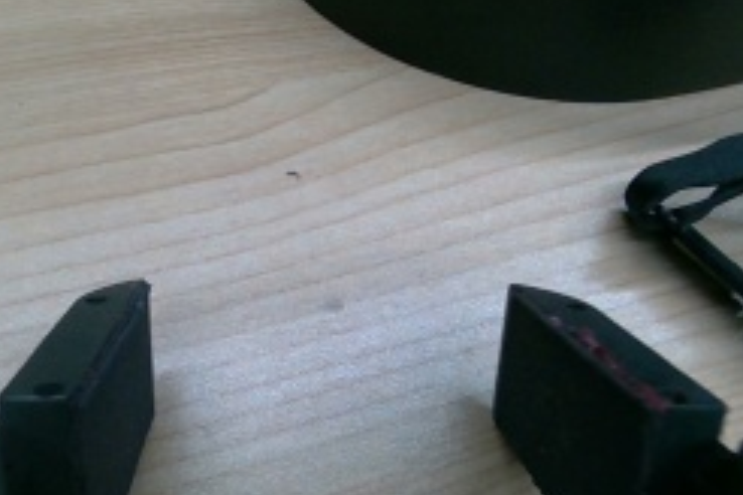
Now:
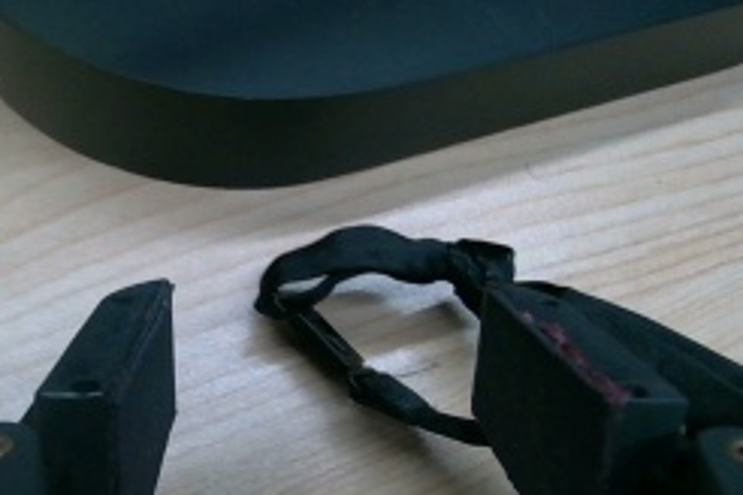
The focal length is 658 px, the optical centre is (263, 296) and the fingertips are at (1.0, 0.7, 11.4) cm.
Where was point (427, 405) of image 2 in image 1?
out of view
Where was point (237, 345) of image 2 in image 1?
[596, 264]
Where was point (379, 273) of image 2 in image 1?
out of view
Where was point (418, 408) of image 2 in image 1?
out of view
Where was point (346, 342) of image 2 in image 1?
[739, 266]
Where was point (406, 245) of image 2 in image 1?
out of view
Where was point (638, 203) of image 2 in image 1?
out of view
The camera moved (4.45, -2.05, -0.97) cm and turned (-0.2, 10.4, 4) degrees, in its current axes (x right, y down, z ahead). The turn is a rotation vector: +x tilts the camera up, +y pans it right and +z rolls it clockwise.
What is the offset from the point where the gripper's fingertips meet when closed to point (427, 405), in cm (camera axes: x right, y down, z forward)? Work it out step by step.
In image 1: out of view, so can't triangulate
Depth ≈ 12.9 cm
Right of the camera = (x − centre x) × depth / focal length = (427 − 263) × 12.9 / 658 = 3.2 cm
Down from the camera = (y − centre y) × depth / focal length = (405 − 296) × 12.9 / 658 = 2.1 cm
From the fingertips = (right, down, depth) − fingertips = (3.2, 2.1, 12.9) − (1.0, 0.7, 11.4) = (2.2, 1.4, 1.5) cm
Between the fingers? no
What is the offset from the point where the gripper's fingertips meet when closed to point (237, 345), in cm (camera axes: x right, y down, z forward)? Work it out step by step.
In image 1: (596, 264)
Lens distortion: small
With the camera's turn undone = (596, 264) rotated by (0.2, -10.4, -4) degrees = (455, 246)
Shift in x = 455 − 237 = 218 px
Pixels from centre = 455 − 263 = 192 px
Depth = (focal length × move right − pixels from centre × move ahead) / shift = (658 × 4.45 − 192 × (-0.97)) / 218 = (2928.1 − (-186.24)) / 218 = 3114.34 / 218 = 14.3 cm
Right of the camera = (x − centre x) × depth / focal length = (237 − 263) × 14.3 / 658 = -0.6 cm
Down from the camera = (y − centre y) × depth / focal length = (345 − 296) × 14.3 / 658 = 1.1 cm
From the fingertips = (right, down, depth) − fingertips = (-0.6, 1.1, 14.3) − (1.0, 0.7, 11.4) = (-1.6, 0.4, 2.9) cm
Between the fingers? no
